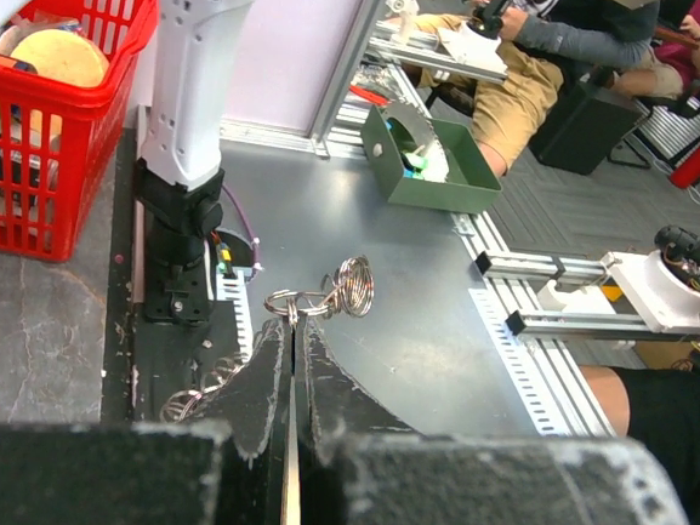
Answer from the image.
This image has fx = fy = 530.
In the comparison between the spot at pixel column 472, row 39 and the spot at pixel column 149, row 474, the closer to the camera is the spot at pixel column 149, row 474.
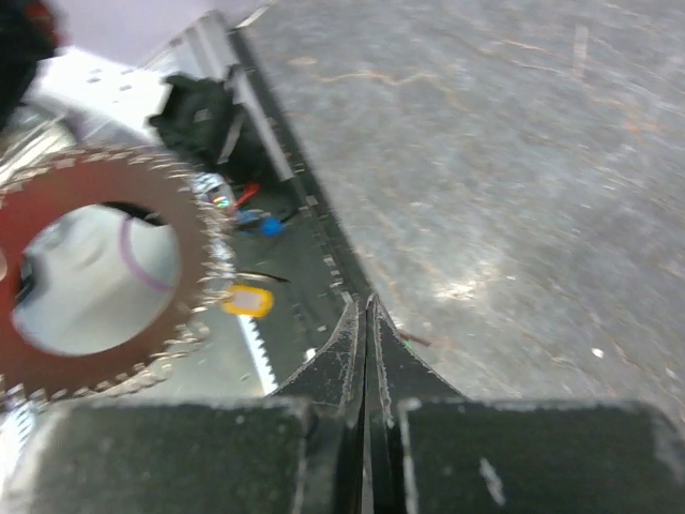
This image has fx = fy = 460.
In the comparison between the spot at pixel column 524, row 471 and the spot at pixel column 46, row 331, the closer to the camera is the spot at pixel column 524, row 471.
